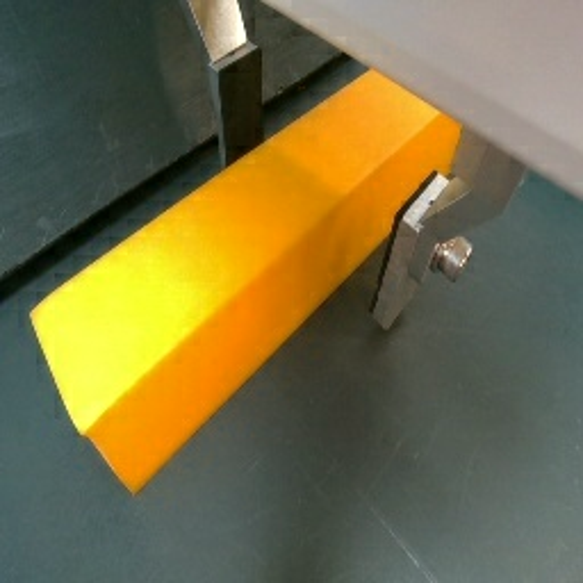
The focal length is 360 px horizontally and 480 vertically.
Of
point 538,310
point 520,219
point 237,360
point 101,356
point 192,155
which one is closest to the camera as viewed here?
point 101,356

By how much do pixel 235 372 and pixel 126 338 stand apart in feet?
0.123

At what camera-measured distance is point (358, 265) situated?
0.150 meters

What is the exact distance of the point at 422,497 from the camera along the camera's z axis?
107 millimetres

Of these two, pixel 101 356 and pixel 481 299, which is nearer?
pixel 101 356

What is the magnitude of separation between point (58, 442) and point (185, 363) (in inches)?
2.28

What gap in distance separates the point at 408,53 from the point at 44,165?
0.152 metres

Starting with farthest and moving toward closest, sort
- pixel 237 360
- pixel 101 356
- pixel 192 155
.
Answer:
pixel 192 155 → pixel 237 360 → pixel 101 356

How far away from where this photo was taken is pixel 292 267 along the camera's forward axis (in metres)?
0.115

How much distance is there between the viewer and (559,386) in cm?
12.3

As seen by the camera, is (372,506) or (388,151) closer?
(372,506)

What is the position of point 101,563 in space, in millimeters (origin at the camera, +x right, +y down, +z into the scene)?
(-53, 58, 101)

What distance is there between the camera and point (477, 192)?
0.090 metres

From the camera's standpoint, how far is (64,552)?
103 mm

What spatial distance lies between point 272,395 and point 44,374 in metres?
0.085

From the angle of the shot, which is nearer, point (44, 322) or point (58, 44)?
point (44, 322)

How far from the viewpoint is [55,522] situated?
4.20 inches

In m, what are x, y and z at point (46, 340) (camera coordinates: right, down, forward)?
(-0.063, 0.009, 0.094)

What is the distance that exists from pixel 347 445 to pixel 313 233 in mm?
53

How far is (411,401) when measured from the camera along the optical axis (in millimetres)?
122

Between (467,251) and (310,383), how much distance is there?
0.201 ft

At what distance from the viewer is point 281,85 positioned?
207 mm

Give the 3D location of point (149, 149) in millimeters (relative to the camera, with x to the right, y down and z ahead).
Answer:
(-65, -52, 171)
